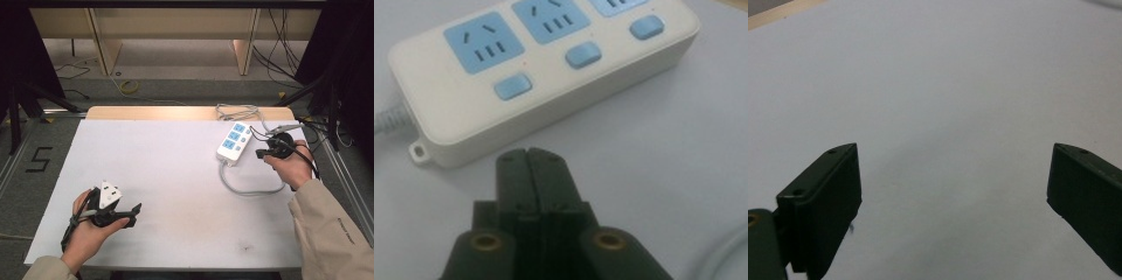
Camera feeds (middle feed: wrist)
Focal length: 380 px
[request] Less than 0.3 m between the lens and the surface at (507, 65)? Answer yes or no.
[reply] yes
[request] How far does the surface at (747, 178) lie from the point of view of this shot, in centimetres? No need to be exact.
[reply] 22
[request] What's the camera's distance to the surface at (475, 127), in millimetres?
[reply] 176
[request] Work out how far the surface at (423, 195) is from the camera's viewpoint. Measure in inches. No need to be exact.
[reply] 7
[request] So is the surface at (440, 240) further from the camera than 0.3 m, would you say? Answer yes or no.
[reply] no
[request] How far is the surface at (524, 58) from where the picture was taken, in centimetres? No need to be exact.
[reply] 20
